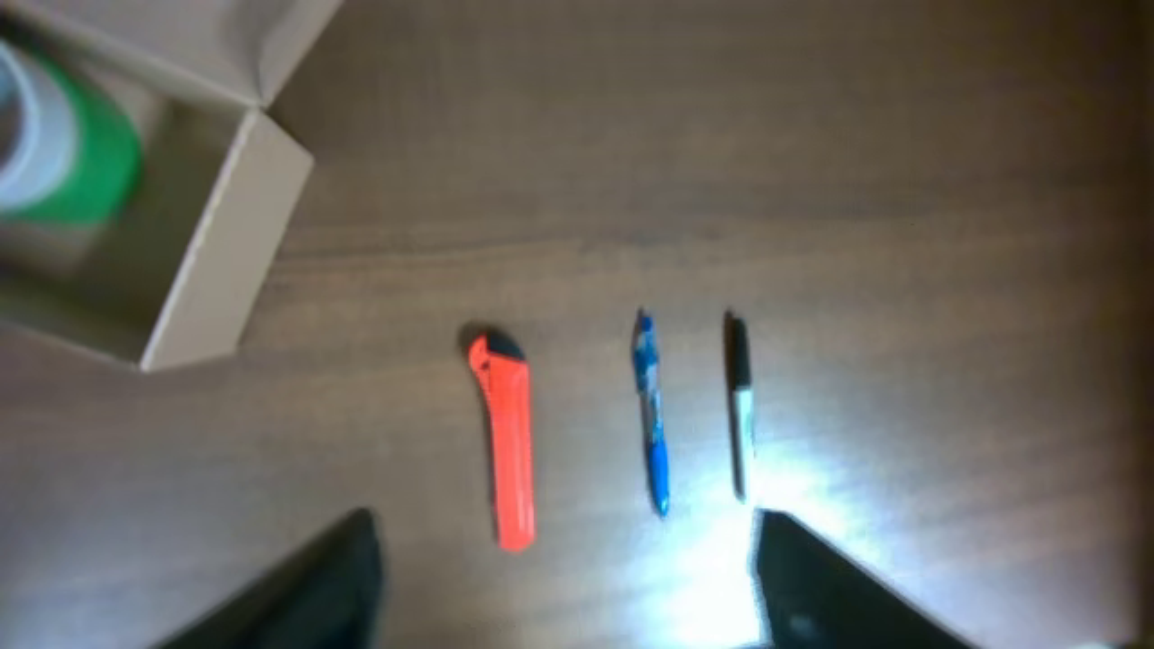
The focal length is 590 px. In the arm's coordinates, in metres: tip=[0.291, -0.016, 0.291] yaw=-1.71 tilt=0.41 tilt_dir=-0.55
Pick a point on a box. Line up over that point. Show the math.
Box: at (134, 287)
Going straight down, the gripper lands at: (496, 353)
Offset right in the image ≈ -0.222 m
Offset up in the image ≈ 0.042 m
Image right, in the arm's axes = (cos(yaw), sin(yaw)) = (cos(-1.71), sin(-1.71)) = (-0.139, -0.990)
Image up, in the arm's axes = (-sin(yaw), cos(yaw)) = (0.990, -0.139)
Move = offset right × image right + offset up × image up = -0.222 × (-0.139, -0.990) + 0.042 × (0.990, -0.139) = (0.072, 0.214) m
Target = tip + move = (0.291, -0.016) + (0.072, 0.214) = (0.363, 0.198) m
Length of the move = √(0.072² + 0.214²) = 0.226 m
Lined up to begin with (within 0.02 m)? 0.226 ≥ 0.02, so no
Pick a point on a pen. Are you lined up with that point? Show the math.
Pen: at (646, 332)
Going straight down, the gripper lands at: (496, 353)
Offset right in the image ≈ 0.104 m
Offset up in the image ≈ 0.013 m
Image right, in the arm's axes = (cos(yaw), sin(yaw)) = (cos(-1.71), sin(-1.71)) = (-0.139, -0.990)
Image up, in the arm's axes = (-sin(yaw), cos(yaw)) = (0.990, -0.139)
Move = offset right × image right + offset up × image up = 0.104 × (-0.139, -0.990) + 0.013 × (0.990, -0.139) = (-0.002, -0.105) m
Target = tip + move = (0.291, -0.016) + (-0.002, -0.105) = (0.289, -0.121) m
Length of the move = √((-0.002)² + (-0.105)²) = 0.105 m
Lined up (within 0.02 m)? 0.105 ≥ 0.02, so no
